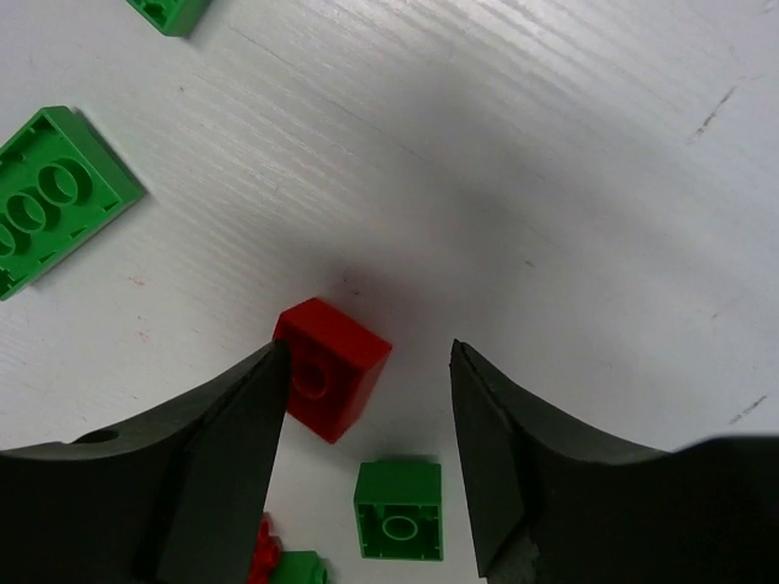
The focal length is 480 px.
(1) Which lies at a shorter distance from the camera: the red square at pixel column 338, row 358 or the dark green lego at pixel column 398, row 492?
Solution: The red square.
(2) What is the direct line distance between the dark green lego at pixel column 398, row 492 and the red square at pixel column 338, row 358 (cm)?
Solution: 6.1 centimetres.
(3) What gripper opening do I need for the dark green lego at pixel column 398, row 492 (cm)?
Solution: 3.1 centimetres.
